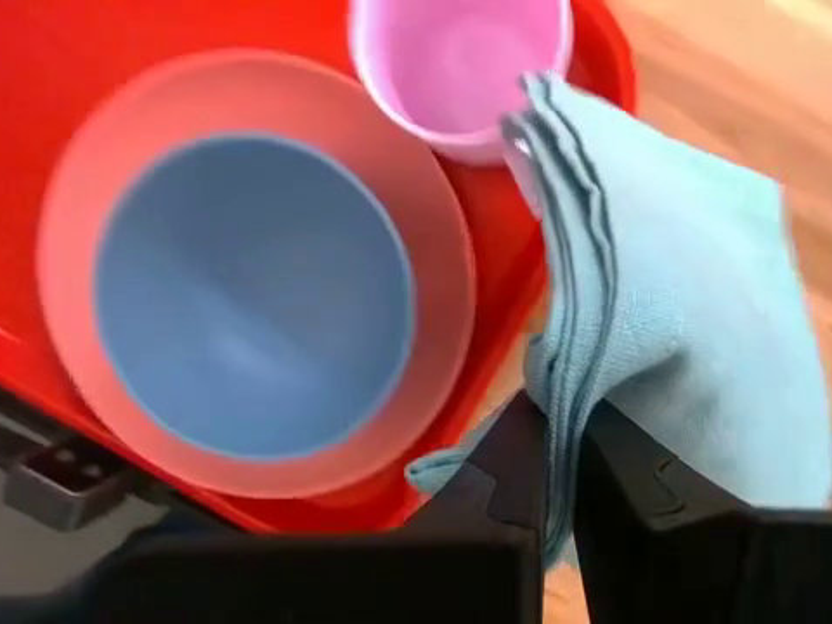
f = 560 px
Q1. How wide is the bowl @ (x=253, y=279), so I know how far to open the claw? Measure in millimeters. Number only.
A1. 154

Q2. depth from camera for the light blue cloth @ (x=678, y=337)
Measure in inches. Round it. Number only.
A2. 4

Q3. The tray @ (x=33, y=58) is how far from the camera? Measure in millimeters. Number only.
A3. 329

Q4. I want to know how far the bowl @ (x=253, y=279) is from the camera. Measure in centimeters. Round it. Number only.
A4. 32

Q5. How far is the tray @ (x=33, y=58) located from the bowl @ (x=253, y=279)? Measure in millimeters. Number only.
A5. 190

